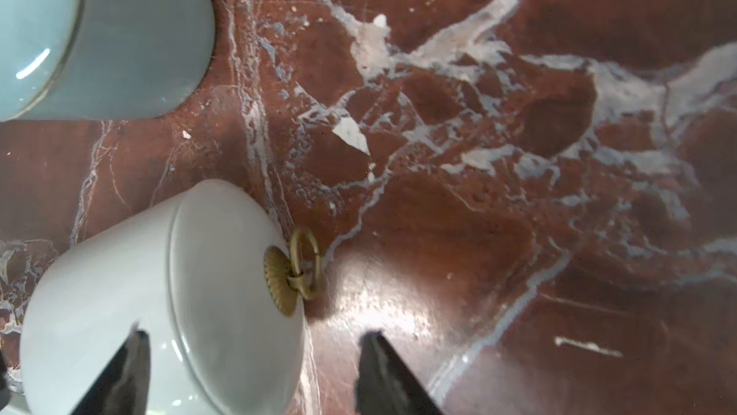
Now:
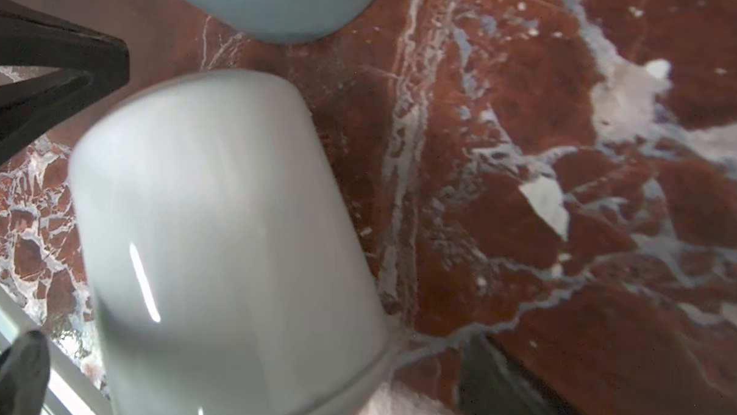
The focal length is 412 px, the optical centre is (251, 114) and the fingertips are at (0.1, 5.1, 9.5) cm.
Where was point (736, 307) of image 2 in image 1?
[468, 153]
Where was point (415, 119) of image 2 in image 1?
[257, 111]
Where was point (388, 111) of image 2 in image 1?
[238, 112]
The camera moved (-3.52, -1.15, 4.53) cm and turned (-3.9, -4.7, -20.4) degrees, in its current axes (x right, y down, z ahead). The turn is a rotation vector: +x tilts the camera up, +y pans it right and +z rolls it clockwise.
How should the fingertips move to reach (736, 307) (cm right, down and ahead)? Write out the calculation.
In image 1: (468, 153)
Lens distortion: small
Without the rotation = (468, 153) rotated by (3.9, 4.7, 20.4) degrees = (486, 208)
Disparity in x = 486 − 736 = -250 px
Pixels from centre = 486 − 251 = 235 px
Depth = (focal length × move right − pixels from centre × move ahead) ÷ disparity = (412 × (-3.52) − 235 × 4.53) ÷ (-250) = (-1450.24 − 1064.55) ÷ (-250) = -2514.79 ÷ (-250) = 10.1 cm
Right of the camera ≈ 11.9 cm
Down from the camera ≈ 4.4 cm
From the fingertips = (right, down, depth) − fingertips = (11.9, 4.4, 10.1) − (0.1, 5.1, 9.5) = (11.8, -0.7, 0.6) cm
Would closing now pinch that exact spot? no
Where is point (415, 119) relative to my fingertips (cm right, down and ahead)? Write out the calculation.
In image 1: (257, 111)
Lens distortion: small
Without the rotation = (257, 111) rotated by (3.9, 4.7, 20.4) degrees = (296, 92)
Disparity in x = 296 − 415 = -119 px
Pixels from centre = 296 − 251 = 45 px
Depth = (focal length × move right − pixels from centre × move ahead) ÷ disparity = (412 × (-3.52) − 45 × 4.53) ÷ (-119) = (-1450.24 − 203.85) ÷ (-119) = -1654.09 ÷ (-119) = 13.9 cm
Right of the camera = (x − centre x) × depth ÷ focal length = (415 − 251) × 13.9 ÷ 412 = 5.5 cm
Down from the camera = (y − centre y) × depth ÷ focal length = (119 − 114) × 13.9 ÷ 412 = 0.2 cm
From the fingertips = (right, down, depth) − fingertips = (5.5, 0.2, 13.9) − (0.1, 5.1, 9.5) = (5.4, -4.9, 4.4) cm
Would closing now pinch that exact spot? no
